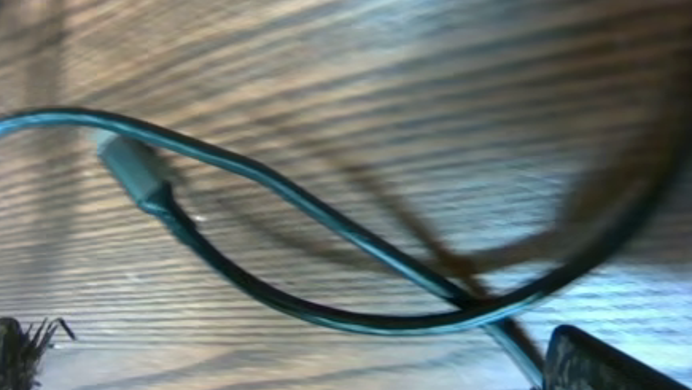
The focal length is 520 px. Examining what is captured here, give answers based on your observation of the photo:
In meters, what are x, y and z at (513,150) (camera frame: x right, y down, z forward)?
(0.034, -0.009, 0.110)

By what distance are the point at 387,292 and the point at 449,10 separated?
2.79 inches

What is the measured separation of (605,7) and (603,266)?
53 millimetres

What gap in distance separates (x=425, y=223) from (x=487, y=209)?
0.01 meters

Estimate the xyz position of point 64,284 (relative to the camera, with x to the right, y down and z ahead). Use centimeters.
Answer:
(-10.6, 3.4, 18.7)

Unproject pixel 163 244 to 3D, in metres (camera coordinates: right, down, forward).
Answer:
(-0.058, 0.015, 0.159)

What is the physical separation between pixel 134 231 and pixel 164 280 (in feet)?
0.06

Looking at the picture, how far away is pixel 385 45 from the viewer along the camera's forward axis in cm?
10.9

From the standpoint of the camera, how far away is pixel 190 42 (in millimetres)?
125

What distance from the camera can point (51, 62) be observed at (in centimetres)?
14.3

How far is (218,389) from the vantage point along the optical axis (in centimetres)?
17.9

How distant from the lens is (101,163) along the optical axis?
6.03 inches

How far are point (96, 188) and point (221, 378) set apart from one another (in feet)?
0.25

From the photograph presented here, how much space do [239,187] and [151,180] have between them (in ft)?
0.09

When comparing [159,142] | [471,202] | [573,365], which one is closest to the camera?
[573,365]

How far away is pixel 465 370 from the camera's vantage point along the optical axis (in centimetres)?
13.8

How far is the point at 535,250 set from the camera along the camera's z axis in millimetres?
118

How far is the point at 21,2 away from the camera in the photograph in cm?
13.8

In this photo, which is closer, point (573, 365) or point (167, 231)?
point (573, 365)

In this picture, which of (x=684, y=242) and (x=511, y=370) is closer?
(x=684, y=242)

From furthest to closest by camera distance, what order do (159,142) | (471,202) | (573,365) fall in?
(159,142)
(471,202)
(573,365)

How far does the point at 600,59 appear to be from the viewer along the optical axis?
97mm

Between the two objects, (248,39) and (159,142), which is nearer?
(248,39)
